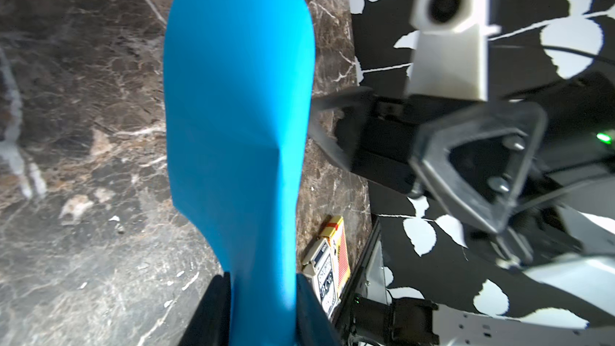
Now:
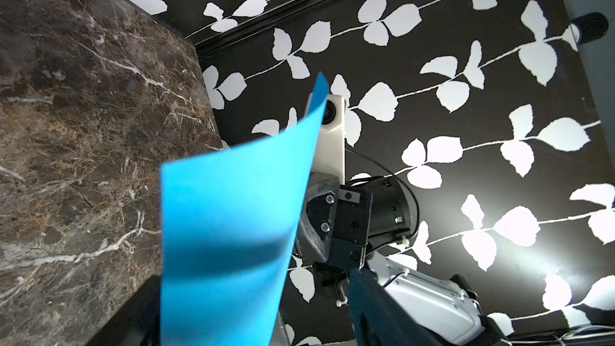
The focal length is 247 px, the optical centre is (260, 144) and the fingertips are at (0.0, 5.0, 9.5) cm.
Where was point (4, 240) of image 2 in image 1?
[164, 100]
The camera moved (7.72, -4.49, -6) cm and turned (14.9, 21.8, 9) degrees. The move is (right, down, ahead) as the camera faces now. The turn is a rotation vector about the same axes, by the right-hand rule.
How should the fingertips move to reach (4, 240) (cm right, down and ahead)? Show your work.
In image 1: (164, 100)
Lens distortion: small, but non-square pixels can throw off triangulation
Depth ≈ 20.3 cm
Right of the camera ≈ -21.1 cm
Down from the camera ≈ 7.4 cm
Offset = (right, down, depth) − fingertips = (-21.1, 7.4, 20.3) − (0.0, 5.0, 9.5) = (-21.1, 2.4, 10.8) cm
Would the fingertips close on that exact spot? no
